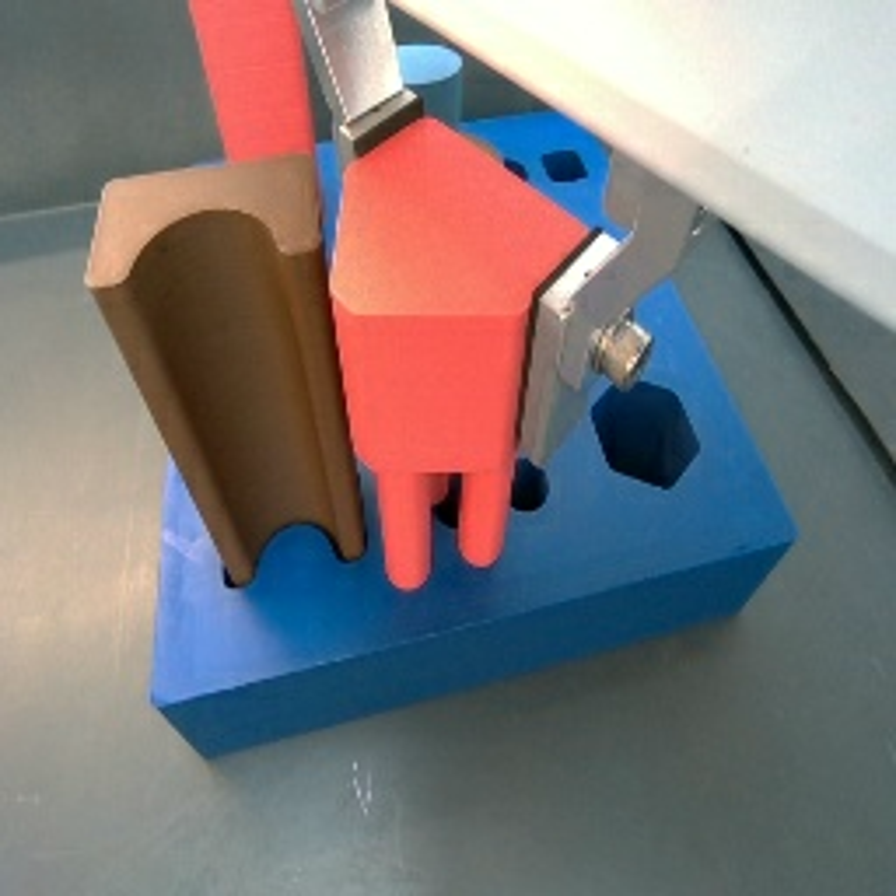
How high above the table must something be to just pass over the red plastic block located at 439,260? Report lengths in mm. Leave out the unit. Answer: 152
